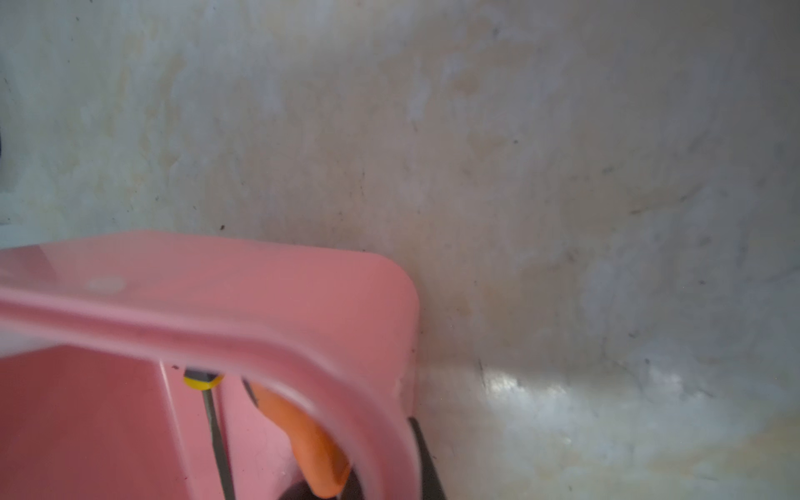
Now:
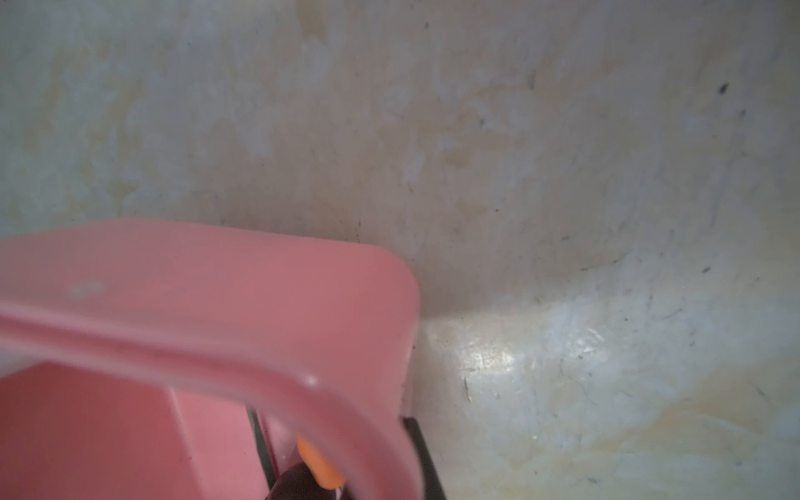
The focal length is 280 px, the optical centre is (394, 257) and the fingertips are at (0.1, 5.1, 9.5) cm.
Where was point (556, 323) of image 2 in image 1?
[596, 285]
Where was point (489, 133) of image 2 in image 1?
[505, 43]
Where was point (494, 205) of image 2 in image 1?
[512, 135]
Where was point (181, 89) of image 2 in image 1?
[209, 54]
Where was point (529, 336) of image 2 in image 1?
[558, 304]
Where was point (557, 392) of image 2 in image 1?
[598, 382]
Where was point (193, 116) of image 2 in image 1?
[219, 79]
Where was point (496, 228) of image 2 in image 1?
[515, 164]
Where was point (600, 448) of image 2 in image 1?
[662, 466]
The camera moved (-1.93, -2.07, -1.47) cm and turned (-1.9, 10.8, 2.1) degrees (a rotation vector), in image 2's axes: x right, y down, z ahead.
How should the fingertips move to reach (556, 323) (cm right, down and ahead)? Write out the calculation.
In image 1: (596, 285)
Lens distortion: small
With the camera's turn undone = (596, 285) rotated by (1.9, -10.8, -2.1) degrees = (525, 267)
Parallax in y = 267 − 323 = -56 px
Pixels from centre = 267 − 257 = 10 px
Depth = (focal length × move down − pixels from centre × move ahead) ÷ parallax = (280 × (-2.07) − 10 × (-1.47)) ÷ (-56) = (-579.6 − (-14.7)) ÷ (-56) = -564.9 ÷ (-56) = 10.1 cm
Right of the camera ≈ 5.9 cm
Down from the camera ≈ 2.2 cm
Offset = (right, down, depth) − fingertips = (5.9, 2.2, 10.1) − (0.1, 5.1, 9.5) = (5.8, -2.9, 0.6) cm
Between the fingers? no
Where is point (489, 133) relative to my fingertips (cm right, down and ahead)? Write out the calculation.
In image 1: (505, 43)
Lens distortion: small
With the camera's turn undone = (505, 43) rotated by (1.9, -10.8, -2.1) degrees = (442, 37)
Parallax in y = 37 − 133 = -96 px
Pixels from centre = 37 − 257 = -220 px
Depth = (focal length × move down − pixels from centre × move ahead) ÷ parallax = (280 × (-2.07) − (-220) × (-1.47)) ÷ (-96) = (-579.6 − 323.4) ÷ (-96) = -903 ÷ (-96) = 9.4 cm
Right of the camera ≈ 3.2 cm
Down from the camera ≈ -3.9 cm
Offset = (right, down, depth) − fingertips = (3.2, -3.9, 9.4) − (0.1, 5.1, 9.5) = (3.1, -9.0, -0.1) cm
Between the fingers? no
